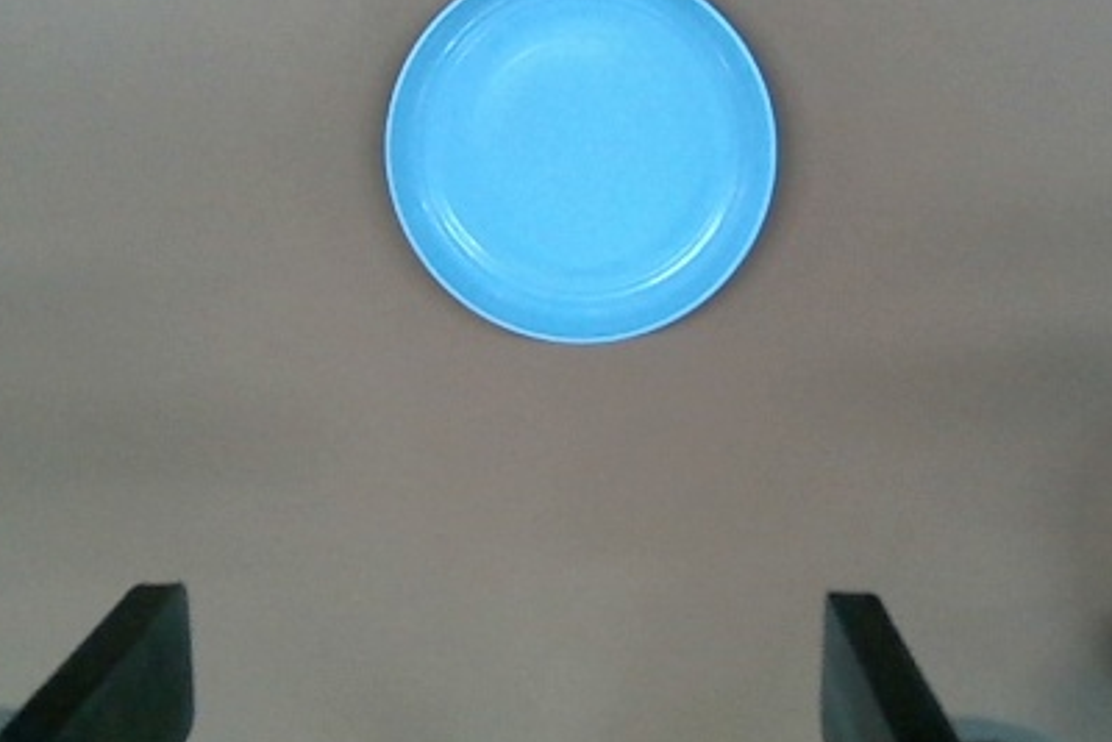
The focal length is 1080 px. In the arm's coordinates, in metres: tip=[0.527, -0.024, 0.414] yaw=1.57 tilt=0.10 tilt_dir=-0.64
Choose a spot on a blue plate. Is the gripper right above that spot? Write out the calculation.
Blue plate: at (576, 140)
Going straight down, the gripper lands at: (606, 186)
Error right in the image ~ -0.016 m
Error up in the image ~ 0.024 m
Image right, in the arm's axes = (cos(yaw), sin(yaw)) = (cos(1.57), sin(1.57)) = (0.001, 1.000)
Image up, in the arm's axes = (-sin(yaw), cos(yaw)) = (-1.000, 0.001)
Move = error right * image right + error up * image up = -0.016 * (0.001, 1.000) + 0.024 * (-1.000, 0.001) = (-0.024, -0.016) m
New position = tip + move = (0.527, -0.024) + (-0.024, -0.016) = (0.503, -0.040) m
Length of the move = sqrt((-0.024)**2 + (-0.016)**2) = 0.029 m
Lined up (within 0.02 m)? 0.029 >= 0.02, so no
